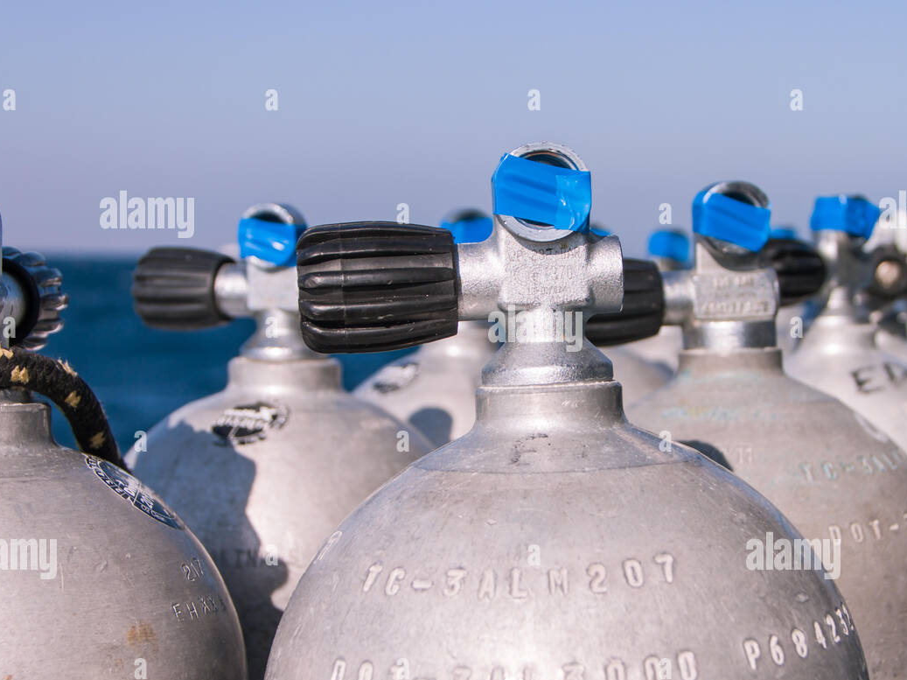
Input: Need the tank neck at pixel 550,408's length. (in millimeters) Tell me briefly.
Output: About 44 millimetres.
Input: I need the length of the tank valve at pixel 471,276. (in millimeters) Tell me briefly.
Output: 100 millimetres.
Input: So how far away from us is the blue tape on valve at pixel 541,192 in this picture? (in millimeters) Tell me briefly.
Output: About 613 millimetres from the camera.
